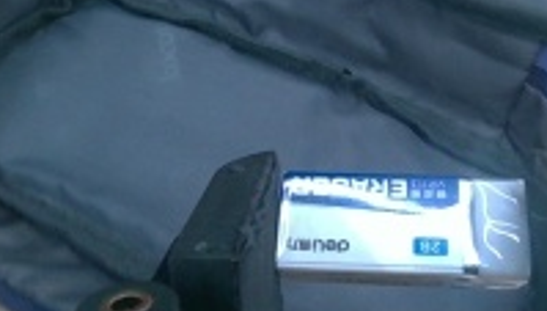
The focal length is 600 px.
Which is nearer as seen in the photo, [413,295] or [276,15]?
[413,295]

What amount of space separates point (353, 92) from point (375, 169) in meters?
0.033

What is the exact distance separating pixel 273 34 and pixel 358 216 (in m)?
0.155

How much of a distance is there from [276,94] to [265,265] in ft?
0.477

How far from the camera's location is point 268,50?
0.225 m

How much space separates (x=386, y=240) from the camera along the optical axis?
0.279 ft

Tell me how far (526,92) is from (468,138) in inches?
1.00

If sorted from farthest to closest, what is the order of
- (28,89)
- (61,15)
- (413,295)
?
1. (61,15)
2. (28,89)
3. (413,295)

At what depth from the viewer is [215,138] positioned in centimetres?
21.3

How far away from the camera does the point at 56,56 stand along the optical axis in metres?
0.234

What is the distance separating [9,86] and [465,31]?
16.2cm

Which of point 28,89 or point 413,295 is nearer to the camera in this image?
point 413,295

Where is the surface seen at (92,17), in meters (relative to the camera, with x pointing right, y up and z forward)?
(-0.070, 0.054, 0.245)

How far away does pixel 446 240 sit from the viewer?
0.276ft

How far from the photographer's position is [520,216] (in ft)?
0.282

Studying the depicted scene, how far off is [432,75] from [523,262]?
0.134m

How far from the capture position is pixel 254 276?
0.075m

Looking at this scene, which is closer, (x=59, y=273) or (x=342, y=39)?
(x=59, y=273)

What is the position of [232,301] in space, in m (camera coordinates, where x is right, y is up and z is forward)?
(-0.005, -0.017, 0.071)

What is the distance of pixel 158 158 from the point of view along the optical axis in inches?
8.26

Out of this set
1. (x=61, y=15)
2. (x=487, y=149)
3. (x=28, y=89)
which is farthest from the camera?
(x=61, y=15)

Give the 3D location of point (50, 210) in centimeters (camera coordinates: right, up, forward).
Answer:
(-6.8, -1.7, 19.6)

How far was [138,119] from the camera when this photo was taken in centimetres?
21.8
